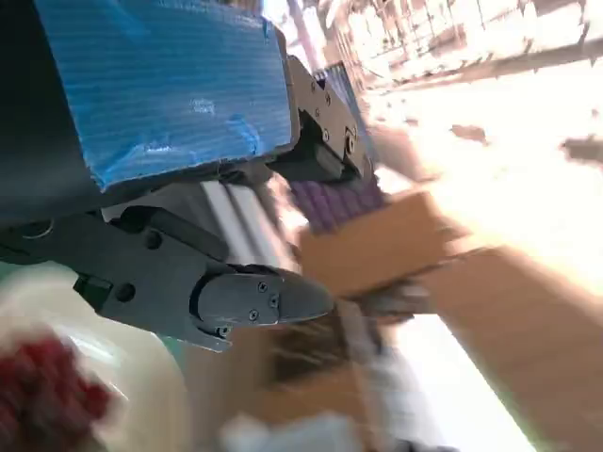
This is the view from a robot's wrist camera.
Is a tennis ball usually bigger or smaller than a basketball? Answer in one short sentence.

A tennis ball is usually much smaller than a basketball.

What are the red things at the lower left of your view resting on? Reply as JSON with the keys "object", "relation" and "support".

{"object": "red things", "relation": "on", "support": "white plate or bowl"}

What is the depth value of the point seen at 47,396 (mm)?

269

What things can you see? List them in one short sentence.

I can see my dark gripper with blue tape on it, a pale round dish with something red in it, and some brown cardboard boxes in a blurry background.

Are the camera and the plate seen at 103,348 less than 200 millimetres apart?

No

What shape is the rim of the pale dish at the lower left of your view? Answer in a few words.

Rounded, like a circle.

